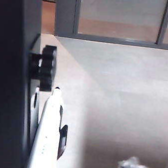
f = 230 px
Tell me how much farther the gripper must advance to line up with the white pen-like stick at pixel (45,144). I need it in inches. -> 1.2
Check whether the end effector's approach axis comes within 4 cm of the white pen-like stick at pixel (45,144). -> Yes.
